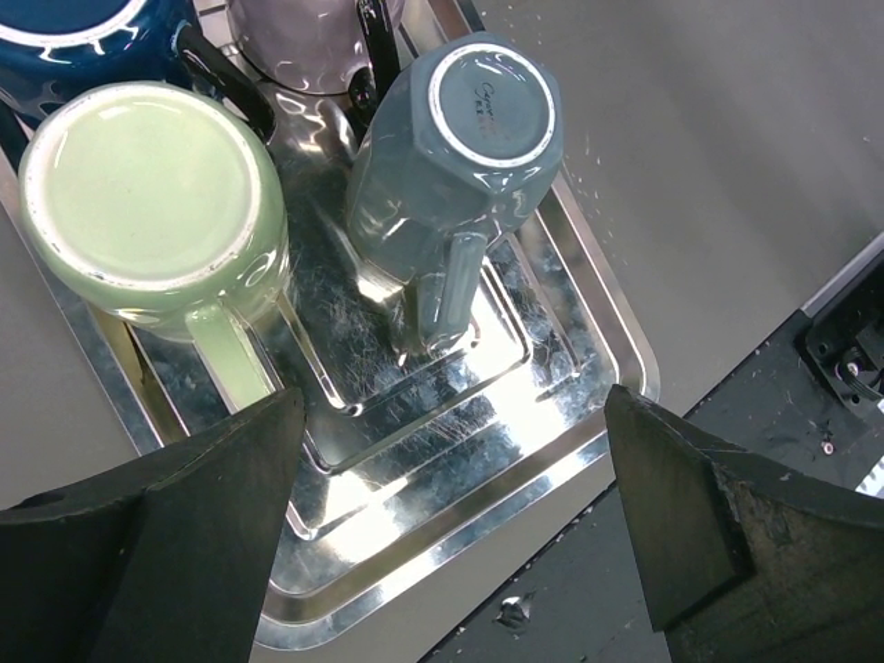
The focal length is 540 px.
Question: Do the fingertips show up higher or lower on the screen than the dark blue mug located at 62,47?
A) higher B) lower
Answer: B)

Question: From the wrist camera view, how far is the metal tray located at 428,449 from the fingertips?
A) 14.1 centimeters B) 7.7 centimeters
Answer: A)

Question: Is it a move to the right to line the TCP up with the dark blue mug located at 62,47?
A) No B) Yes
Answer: A)

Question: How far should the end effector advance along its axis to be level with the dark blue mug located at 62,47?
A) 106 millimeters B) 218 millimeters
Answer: A)

